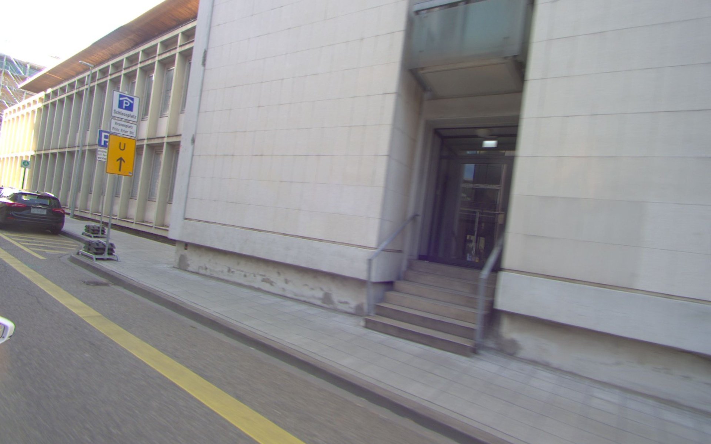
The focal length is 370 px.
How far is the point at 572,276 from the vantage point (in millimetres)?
4542

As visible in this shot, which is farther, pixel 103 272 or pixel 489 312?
pixel 103 272

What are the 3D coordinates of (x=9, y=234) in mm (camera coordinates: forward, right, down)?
(11961, -11390, 75)

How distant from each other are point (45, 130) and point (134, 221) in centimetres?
1832

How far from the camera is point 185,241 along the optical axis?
8665mm

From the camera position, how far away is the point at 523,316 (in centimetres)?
489

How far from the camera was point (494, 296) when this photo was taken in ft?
18.9

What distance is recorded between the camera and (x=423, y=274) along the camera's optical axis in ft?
21.1

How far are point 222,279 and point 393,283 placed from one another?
4041 millimetres

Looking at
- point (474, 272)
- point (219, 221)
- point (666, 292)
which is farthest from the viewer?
point (219, 221)

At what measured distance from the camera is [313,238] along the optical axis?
671cm

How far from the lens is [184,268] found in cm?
882

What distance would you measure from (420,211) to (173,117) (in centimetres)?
1303

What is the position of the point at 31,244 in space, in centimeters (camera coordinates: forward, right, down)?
(1039, -927, 35)

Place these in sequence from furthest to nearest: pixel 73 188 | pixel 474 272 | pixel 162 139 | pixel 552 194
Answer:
1. pixel 73 188
2. pixel 162 139
3. pixel 474 272
4. pixel 552 194

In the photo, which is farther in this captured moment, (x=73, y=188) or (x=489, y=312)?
(x=73, y=188)

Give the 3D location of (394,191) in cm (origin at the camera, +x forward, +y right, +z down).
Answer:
(635, 64, -67)

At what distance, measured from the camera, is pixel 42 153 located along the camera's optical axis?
1071 inches

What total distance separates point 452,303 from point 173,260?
8.02 metres

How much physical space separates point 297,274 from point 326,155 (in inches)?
87.5

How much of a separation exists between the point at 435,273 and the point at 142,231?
14405 mm

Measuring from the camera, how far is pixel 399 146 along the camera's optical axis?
6367 mm

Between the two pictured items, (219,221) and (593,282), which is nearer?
(593,282)
